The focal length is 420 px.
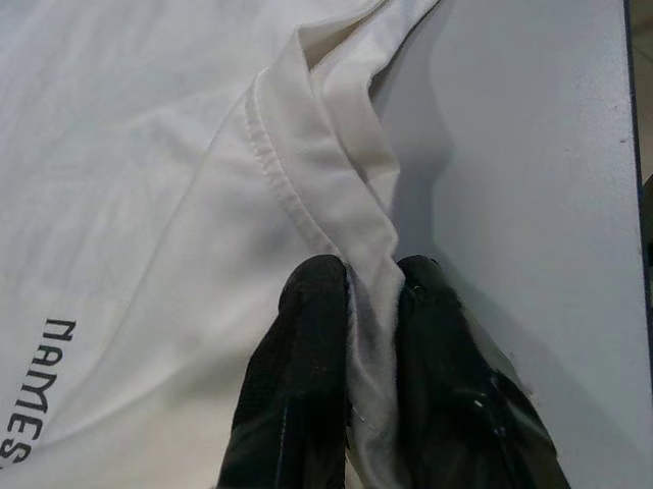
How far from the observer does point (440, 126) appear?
0.395 feet

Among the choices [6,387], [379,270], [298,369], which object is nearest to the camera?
[298,369]

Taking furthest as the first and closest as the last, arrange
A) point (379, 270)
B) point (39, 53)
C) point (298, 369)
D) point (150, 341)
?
point (39, 53) → point (150, 341) → point (379, 270) → point (298, 369)

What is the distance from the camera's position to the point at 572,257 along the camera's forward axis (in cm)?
9.9

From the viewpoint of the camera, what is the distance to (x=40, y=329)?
0.550 ft

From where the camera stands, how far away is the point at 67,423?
14.0 cm

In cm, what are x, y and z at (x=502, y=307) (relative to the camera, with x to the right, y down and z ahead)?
(4.1, 1.4, 9.9)

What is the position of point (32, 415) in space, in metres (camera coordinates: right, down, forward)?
(-0.110, 0.061, 0.152)

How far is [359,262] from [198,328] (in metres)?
0.05

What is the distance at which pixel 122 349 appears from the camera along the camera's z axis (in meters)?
0.13

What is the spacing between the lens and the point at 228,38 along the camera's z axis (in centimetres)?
17.6

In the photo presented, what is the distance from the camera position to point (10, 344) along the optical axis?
172mm

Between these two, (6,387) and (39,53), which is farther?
(39,53)

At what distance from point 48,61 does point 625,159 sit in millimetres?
292

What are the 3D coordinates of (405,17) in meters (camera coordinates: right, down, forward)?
(0.024, -0.076, 0.134)

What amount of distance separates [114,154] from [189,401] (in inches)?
4.94

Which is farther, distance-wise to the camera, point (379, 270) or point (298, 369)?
point (379, 270)

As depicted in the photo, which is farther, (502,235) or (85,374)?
(85,374)

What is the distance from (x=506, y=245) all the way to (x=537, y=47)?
0.06 m

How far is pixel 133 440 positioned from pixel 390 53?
0.14m

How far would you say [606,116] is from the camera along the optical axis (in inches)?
4.22

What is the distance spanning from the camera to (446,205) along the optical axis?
0.365 feet

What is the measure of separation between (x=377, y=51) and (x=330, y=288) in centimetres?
8.9
